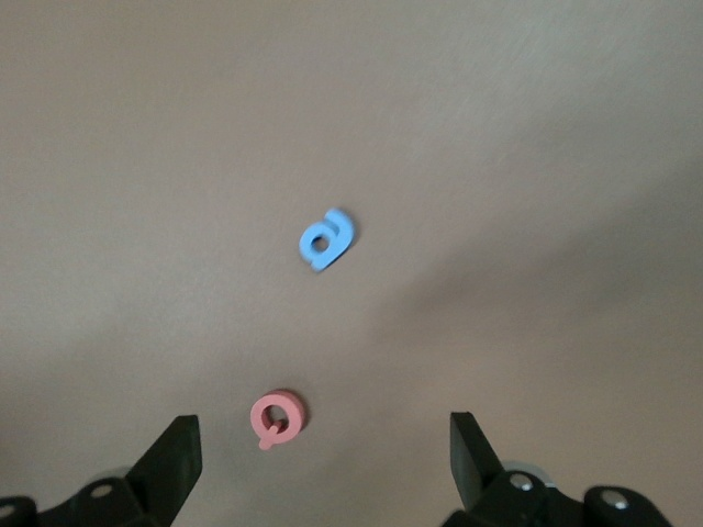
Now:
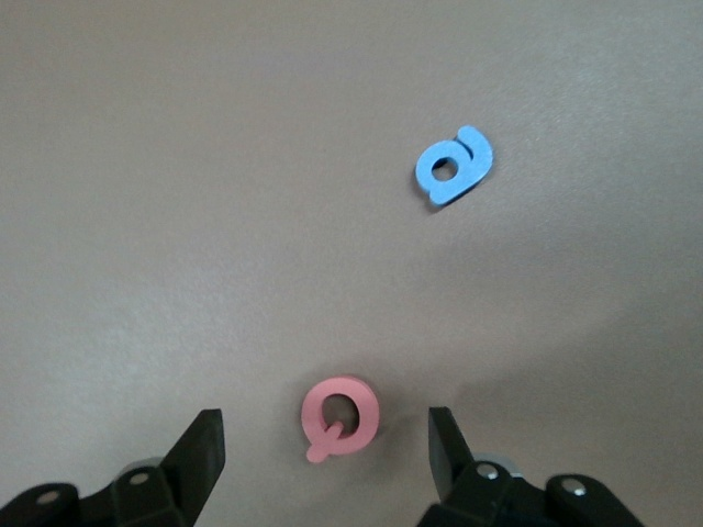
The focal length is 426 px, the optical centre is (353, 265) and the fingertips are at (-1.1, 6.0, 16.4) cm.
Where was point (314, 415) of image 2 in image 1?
[259, 420]
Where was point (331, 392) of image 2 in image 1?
[268, 404]
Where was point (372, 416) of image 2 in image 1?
[297, 417]
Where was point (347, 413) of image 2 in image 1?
[280, 416]
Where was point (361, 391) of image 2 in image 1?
[288, 401]
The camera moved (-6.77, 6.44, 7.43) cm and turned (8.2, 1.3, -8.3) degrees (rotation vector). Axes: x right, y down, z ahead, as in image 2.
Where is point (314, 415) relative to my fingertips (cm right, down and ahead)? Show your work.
In image 1: (259, 420)
Lens distortion: small
Corrected for the turn = (259, 420) rotated by (-8.2, -1.3, 8.3) degrees = (215, 477)
Shift in x = 215 − 314 = -99 px
Pixels from centre = 215 − 353 = -138 px
Depth = (focal length × move right − pixels from centre × move ahead) / shift = (426 × (-6.77) − (-138) × 7.43) / (-99) = (-2884.02 − (-1025.34)) / (-99) = -1858.68 / (-99) = 18.8 cm
Right of the camera = (x − centre x) × depth / focal length = (314 − 353) × 18.8 / 426 = -1.7 cm
Down from the camera = (y − centre y) × depth / focal length = (415 − 265) × 18.8 / 426 = 6.6 cm
Offset = (right, down, depth) − fingertips = (-1.7, 6.6, 18.8) − (-1.1, 6.0, 16.4) = (-0.6, 0.6, 2.4) cm
Between the fingers? no
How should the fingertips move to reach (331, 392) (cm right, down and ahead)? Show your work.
In image 1: (268, 404)
Lens distortion: small
Corrected for the turn = (268, 404) rotated by (-8.2, -1.3, 8.3) degrees = (228, 460)
Shift in x = 228 − 331 = -103 px
Pixels from centre = 228 − 353 = -125 px
Depth = (focal length × move right − pixels from centre × move ahead) / shift = (426 × (-6.77) − (-125) × 7.43) / (-103) = (-2884.02 − (-928.75)) / (-103) = -1955.27 / (-103) = 19.0 cm
Right of the camera = (x − centre x) × depth / focal length = (331 − 353) × 19.0 / 426 = -1.0 cm
Down from the camera = (y − centre y) × depth / focal length = (392 − 265) × 19.0 / 426 = 5.7 cm
Offset = (right, down, depth) − fingertips = (-1.0, 5.7, 19.0) − (-1.1, 6.0, 16.4) = (0.1, -0.3, 2.6) cm
Between the fingers? no
